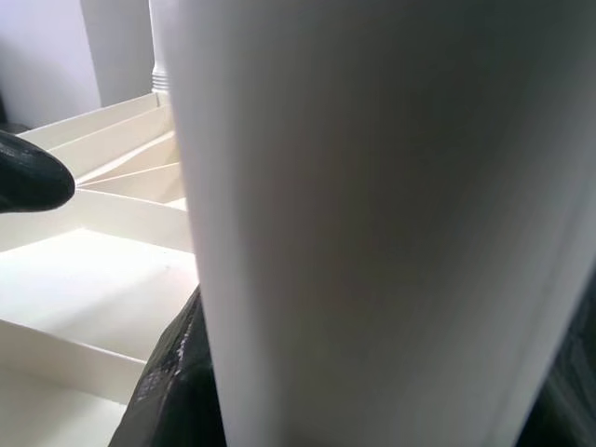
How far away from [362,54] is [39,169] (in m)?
0.113

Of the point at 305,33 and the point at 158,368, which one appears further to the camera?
the point at 158,368

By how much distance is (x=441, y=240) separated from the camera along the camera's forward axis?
0.048 metres

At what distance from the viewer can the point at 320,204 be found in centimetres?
4.8

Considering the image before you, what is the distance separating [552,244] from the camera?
5.3 centimetres

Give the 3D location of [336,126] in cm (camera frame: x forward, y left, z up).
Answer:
(4.4, -0.4, 1.1)

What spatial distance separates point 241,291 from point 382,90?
3.4cm

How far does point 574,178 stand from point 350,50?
1.31 inches

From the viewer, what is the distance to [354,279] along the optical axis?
0.051 m

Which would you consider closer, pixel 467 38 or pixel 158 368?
pixel 467 38

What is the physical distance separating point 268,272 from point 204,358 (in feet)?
0.071

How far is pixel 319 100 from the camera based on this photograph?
43mm

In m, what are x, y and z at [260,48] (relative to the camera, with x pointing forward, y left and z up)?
(0.043, 0.004, 0.020)

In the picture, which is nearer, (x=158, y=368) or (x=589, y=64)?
(x=589, y=64)

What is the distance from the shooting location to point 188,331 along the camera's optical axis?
0.213 ft

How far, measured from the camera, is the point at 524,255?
52mm

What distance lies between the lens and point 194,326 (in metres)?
0.065

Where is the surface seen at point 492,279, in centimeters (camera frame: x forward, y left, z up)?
(5.2, -2.7, -0.8)

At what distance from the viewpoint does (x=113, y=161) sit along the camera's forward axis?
384 mm
